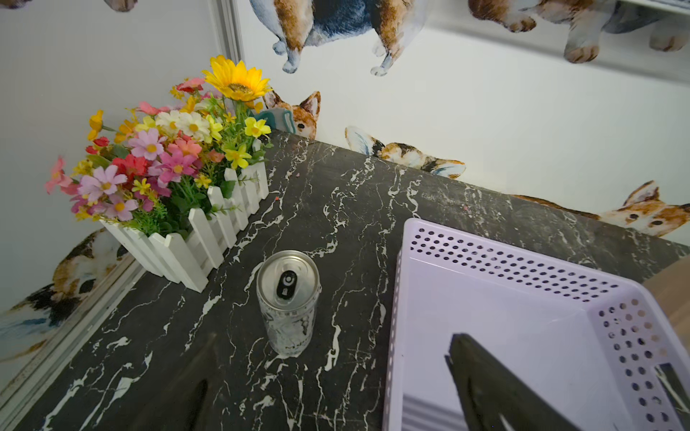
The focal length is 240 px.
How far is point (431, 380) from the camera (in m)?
0.30
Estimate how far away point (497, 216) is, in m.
0.50
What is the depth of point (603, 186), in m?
0.51
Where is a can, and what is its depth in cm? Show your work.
Pixel: (288, 286)
Edge pixels: (260, 308), (317, 299)
Apparent size = √((317 − 260)² + (308 − 299)²) = 58 px
Physical size ≈ 4.8 cm
Distance = focal length × physical size / apparent size = 240 × 4.8 / 58 = 19.9 cm
